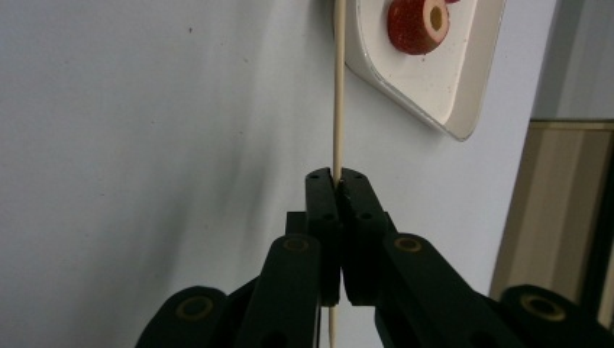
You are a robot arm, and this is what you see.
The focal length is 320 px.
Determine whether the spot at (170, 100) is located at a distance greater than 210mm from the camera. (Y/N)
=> N
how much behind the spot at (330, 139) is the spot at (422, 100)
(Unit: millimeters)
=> 48
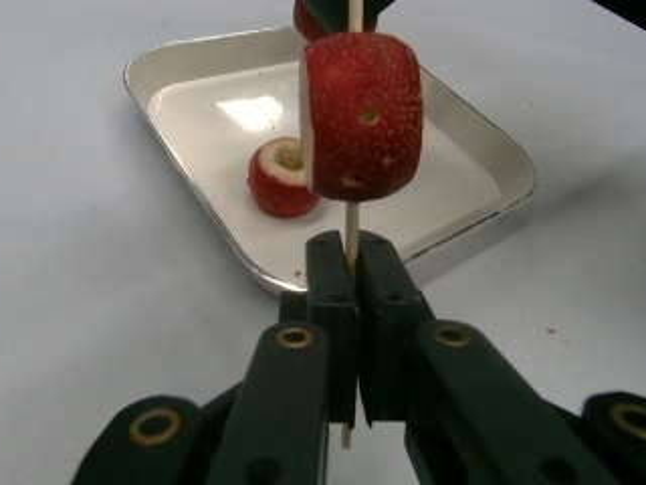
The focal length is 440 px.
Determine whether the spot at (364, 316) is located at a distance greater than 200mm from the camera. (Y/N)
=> N
